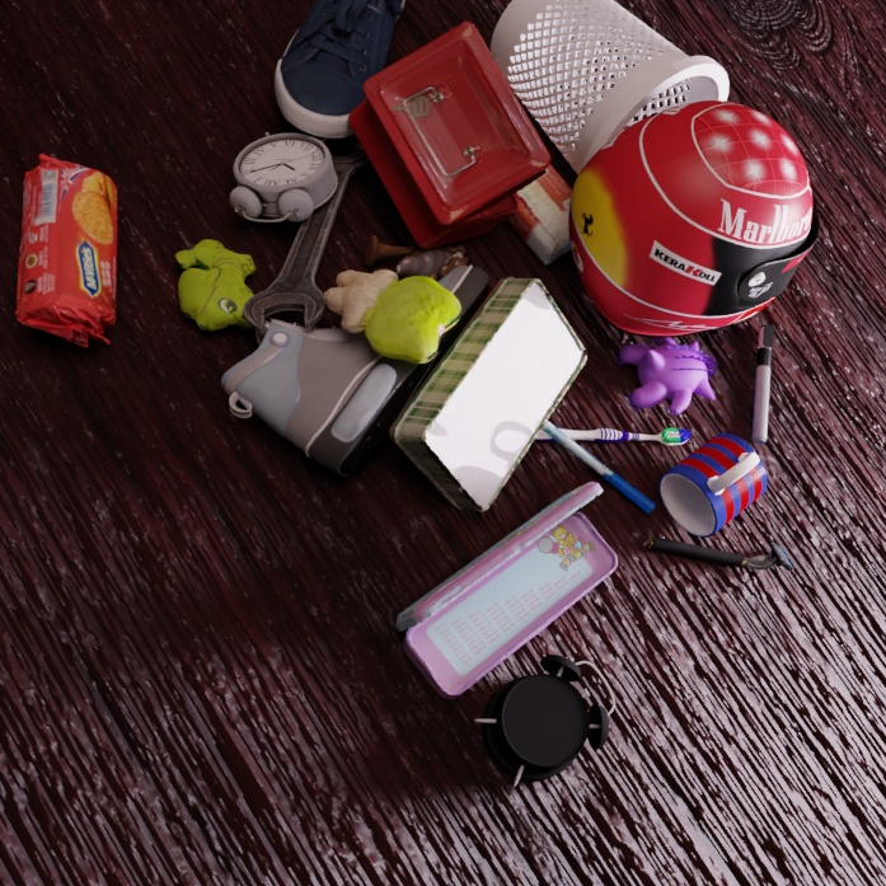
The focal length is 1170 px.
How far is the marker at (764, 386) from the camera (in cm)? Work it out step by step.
Edges: (766, 325), (759, 447)
True span across the view ≈ 13.1 cm
Apparent span = sqrt((766 - 759)^2 + (447 - 325)^2) = 122 px
Distance = focal length * true span / apparent span = 1170 * 13.1 / 122 = 125.6 cm
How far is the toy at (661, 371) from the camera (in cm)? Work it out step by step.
Edges: (620, 362), (715, 362)
True span across the view ≈ 9.7 cm
Apparent span = 715 - 620 = 95 px
Distance = focal length * true span / apparent span = 1170 * 9.7 / 95 = 119.5 cm
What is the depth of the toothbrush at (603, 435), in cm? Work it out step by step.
Edges: (535, 437), (692, 436)
True span across the view ≈ 15.5 cm
Apparent span = sqrt((692 - 535)^2 + (437 - 436)^2) = 157 px
Distance = focal length * true span / apparent span = 1170 * 15.5 / 157 = 115.5 cm
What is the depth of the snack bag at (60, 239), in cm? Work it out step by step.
Edges: (73, 163), (64, 339)
True span across the view ≈ 15.3 cm
Apparent span = sqrt((73 - 64)^2 + (339 - 163)^2) = 176 px
Distance = focal length * true span / apparent span = 1170 * 15.3 / 176 = 101.7 cm
